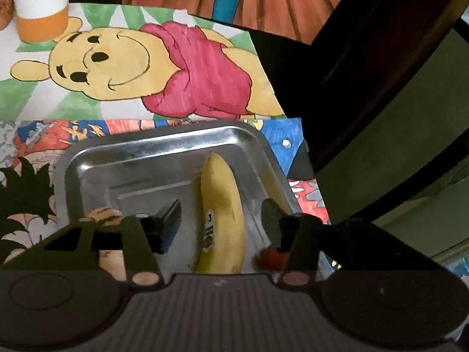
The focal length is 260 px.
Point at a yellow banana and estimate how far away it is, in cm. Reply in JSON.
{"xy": [223, 210], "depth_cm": 18.8}
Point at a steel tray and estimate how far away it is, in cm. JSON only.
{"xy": [149, 145], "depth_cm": 22.6}
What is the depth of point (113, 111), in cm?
25.0
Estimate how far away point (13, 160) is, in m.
0.18
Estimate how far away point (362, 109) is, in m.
0.72
